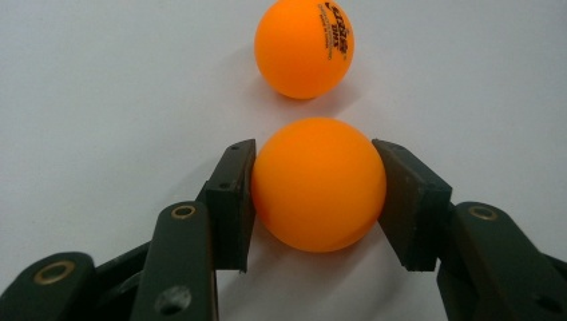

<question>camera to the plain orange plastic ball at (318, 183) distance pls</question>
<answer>Approximately 7.4 cm</answer>
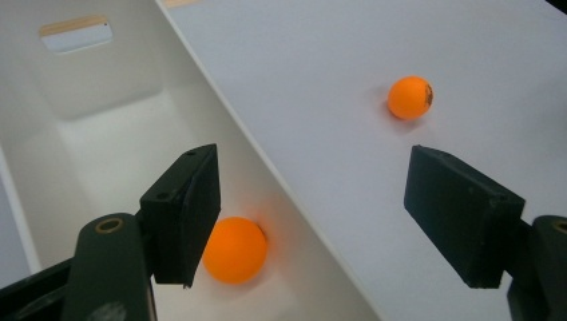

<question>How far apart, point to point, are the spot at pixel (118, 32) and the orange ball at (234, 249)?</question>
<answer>Approximately 17.2 cm</answer>
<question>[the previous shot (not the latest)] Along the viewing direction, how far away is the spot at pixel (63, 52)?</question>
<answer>Approximately 14.6 cm</answer>
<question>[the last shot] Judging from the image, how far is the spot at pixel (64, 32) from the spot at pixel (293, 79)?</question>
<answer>Approximately 22.4 cm</answer>
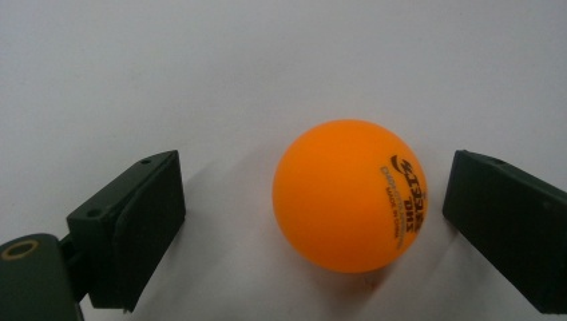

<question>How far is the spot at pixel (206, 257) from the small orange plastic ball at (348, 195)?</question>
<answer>Approximately 5.3 cm</answer>
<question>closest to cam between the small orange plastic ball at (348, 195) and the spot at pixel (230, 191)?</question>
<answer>The small orange plastic ball at (348, 195)</answer>
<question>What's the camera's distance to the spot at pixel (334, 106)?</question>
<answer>Approximately 11.5 cm</answer>
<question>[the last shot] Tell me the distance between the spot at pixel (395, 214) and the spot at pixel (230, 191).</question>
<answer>Approximately 5.8 cm</answer>
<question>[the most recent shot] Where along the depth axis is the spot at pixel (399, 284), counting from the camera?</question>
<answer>Approximately 8.7 cm</answer>
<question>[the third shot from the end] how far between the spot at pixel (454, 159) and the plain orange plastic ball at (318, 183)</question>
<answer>Approximately 7.3 cm</answer>
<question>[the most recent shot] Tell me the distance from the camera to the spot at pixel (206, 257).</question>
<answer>Approximately 9.2 cm</answer>
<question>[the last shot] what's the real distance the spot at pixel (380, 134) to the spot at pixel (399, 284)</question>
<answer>Approximately 4.9 cm</answer>
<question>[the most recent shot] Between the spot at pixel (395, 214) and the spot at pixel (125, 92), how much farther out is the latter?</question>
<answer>Approximately 5.8 cm</answer>
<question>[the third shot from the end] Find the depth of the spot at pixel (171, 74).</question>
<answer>Approximately 13.8 cm</answer>
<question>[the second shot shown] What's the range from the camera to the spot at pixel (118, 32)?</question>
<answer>Approximately 20.5 cm</answer>
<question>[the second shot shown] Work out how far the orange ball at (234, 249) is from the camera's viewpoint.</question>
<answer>Approximately 17.3 cm</answer>
